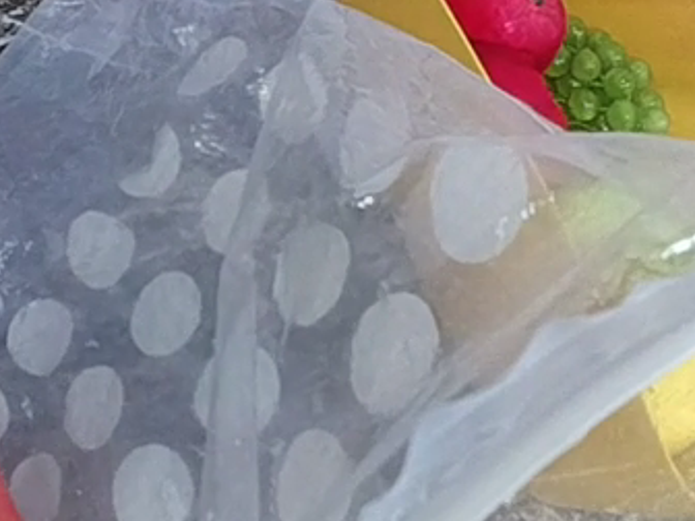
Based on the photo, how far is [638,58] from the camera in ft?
1.302

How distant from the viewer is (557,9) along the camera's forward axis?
0.351 m

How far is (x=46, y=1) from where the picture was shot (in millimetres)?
309

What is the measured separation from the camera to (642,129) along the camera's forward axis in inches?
14.46

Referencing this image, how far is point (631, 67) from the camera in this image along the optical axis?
0.386 metres

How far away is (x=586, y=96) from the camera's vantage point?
1.262 feet

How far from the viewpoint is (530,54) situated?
1.120ft
